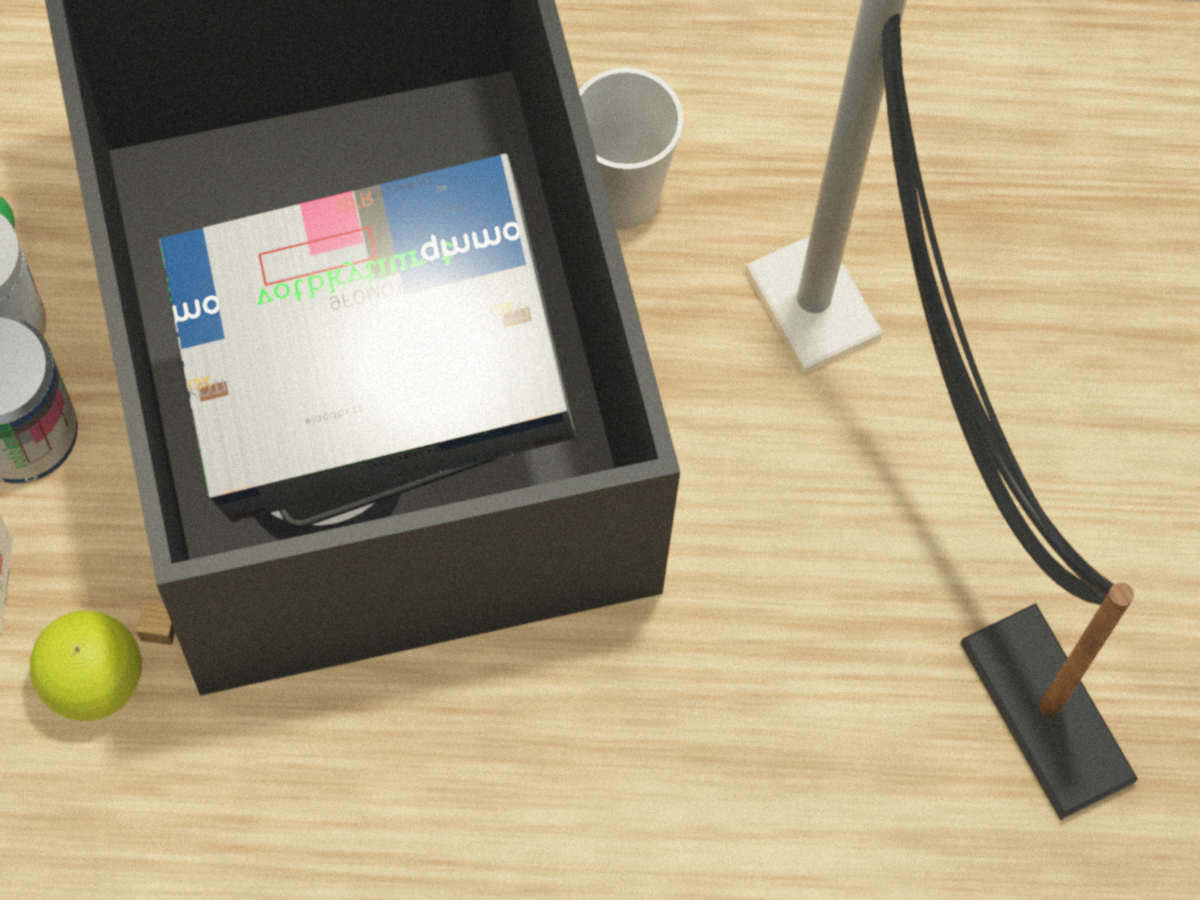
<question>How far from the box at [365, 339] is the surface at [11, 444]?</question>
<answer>About 0.25 m</answer>
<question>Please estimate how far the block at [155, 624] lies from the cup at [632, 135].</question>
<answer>About 0.45 m</answer>
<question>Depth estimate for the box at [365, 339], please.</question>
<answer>About 1.63 m</answer>
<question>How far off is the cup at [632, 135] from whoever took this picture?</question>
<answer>About 1.85 m</answer>
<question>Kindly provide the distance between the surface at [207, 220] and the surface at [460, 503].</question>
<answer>About 0.40 m</answer>
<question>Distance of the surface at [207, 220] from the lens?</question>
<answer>About 1.86 m</answer>
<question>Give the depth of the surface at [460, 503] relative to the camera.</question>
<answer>About 1.56 m</answer>
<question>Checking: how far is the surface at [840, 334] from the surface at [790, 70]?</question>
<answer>About 0.21 m</answer>
